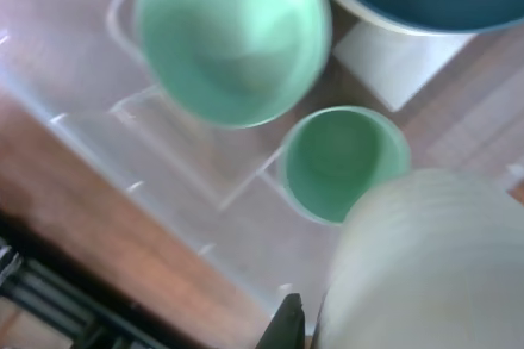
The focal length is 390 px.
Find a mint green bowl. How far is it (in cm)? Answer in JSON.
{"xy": [234, 13], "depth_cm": 27.9}
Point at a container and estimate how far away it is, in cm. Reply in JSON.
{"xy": [32, 17], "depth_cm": 30.9}
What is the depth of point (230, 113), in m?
0.27
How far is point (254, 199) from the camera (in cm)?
34.7
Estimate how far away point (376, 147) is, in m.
0.31
